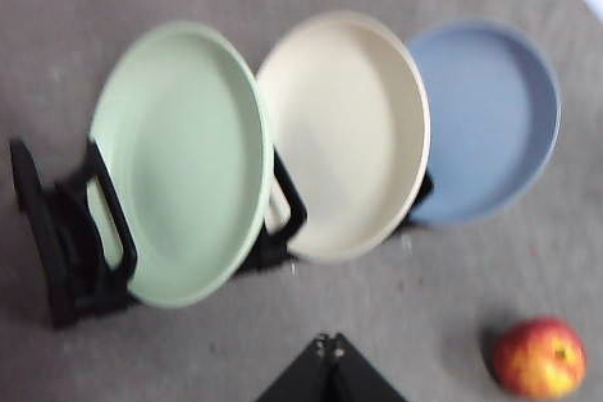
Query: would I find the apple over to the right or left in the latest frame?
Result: right
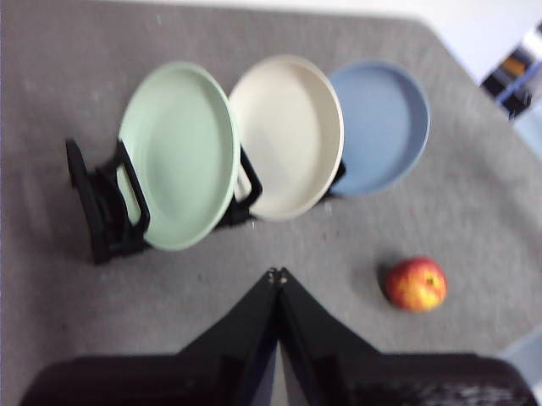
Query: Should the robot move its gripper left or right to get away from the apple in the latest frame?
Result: left
